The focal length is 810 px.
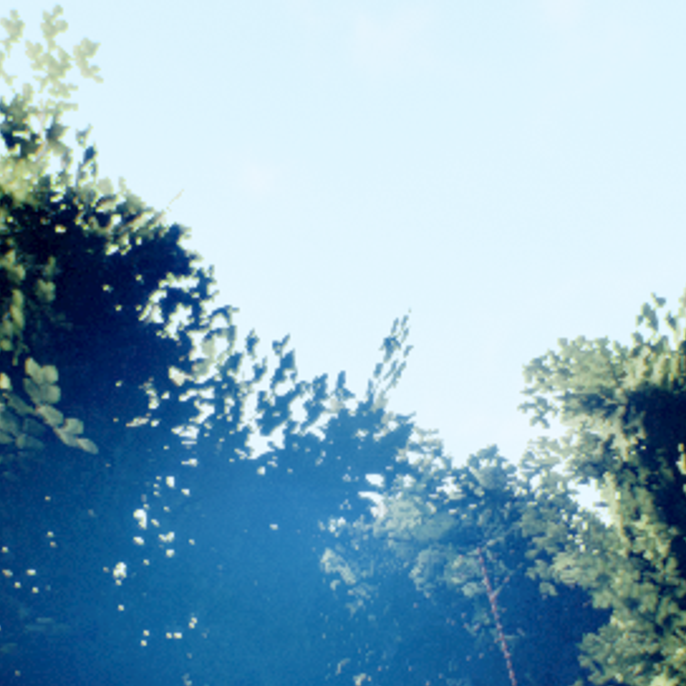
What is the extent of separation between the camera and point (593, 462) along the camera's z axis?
25.8 feet

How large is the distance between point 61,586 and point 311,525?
4.38 ft

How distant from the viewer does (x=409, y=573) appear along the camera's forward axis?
232 feet

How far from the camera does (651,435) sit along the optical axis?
8026 mm

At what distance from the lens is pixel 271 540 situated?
465 centimetres

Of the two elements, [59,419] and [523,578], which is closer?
[59,419]

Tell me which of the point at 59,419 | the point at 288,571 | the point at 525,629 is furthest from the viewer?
the point at 525,629

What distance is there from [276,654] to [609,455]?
16.6 ft

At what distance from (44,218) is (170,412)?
1.33m

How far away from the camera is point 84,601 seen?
408cm

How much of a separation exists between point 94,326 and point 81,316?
0.10 m

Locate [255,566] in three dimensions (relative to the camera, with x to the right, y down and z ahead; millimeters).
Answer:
(-471, 1223, 4202)

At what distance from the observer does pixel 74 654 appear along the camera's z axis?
3302mm

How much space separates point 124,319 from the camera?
4.94 meters

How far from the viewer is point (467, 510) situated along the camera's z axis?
70891 millimetres

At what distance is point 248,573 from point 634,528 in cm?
427

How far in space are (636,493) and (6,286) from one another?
5.46 metres

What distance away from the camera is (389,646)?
7081 centimetres

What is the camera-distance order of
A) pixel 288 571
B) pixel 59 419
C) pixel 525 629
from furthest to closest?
pixel 525 629 > pixel 288 571 > pixel 59 419

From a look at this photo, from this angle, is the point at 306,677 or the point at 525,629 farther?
the point at 525,629

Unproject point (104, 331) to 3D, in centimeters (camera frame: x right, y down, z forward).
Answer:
(-140, -2, 481)

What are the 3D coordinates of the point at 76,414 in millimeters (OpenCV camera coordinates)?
(-1414, 415, 4275)

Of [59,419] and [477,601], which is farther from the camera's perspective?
[477,601]
